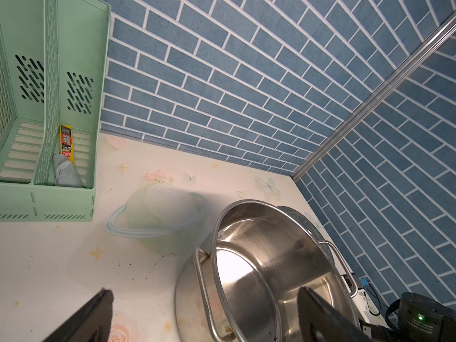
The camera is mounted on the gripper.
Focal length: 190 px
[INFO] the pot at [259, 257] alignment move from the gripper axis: 12.5cm right / 25.1cm down
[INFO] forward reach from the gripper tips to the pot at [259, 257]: 25.7cm
